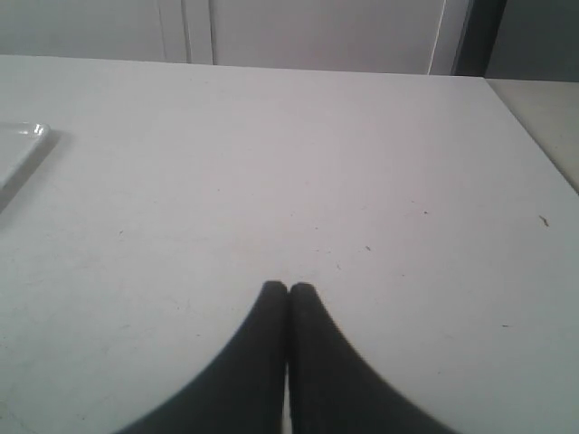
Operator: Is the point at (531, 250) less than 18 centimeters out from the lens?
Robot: no
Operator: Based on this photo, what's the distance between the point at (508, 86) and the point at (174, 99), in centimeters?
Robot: 51.0 centimeters
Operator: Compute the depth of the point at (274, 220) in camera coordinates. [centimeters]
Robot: 40.6 centimeters
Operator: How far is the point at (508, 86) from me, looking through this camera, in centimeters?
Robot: 70.3 centimeters
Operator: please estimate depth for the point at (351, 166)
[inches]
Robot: 19.1 inches
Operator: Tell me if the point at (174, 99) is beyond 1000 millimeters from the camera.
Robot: no
